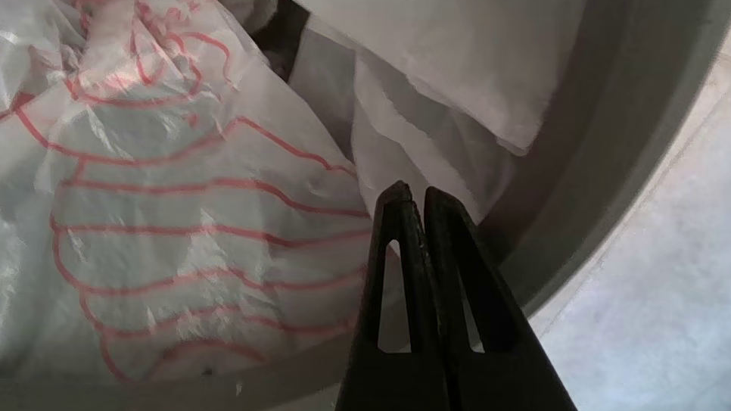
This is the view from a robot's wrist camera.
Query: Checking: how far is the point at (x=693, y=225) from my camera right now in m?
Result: 0.468m.
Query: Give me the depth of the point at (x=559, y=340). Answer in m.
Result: 0.582m.
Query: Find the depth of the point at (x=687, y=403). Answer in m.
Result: 0.681m.
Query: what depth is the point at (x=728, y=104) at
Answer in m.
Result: 0.389m.
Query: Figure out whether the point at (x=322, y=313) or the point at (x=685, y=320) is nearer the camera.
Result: The point at (x=322, y=313).
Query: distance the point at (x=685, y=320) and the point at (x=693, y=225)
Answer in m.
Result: 0.162m.
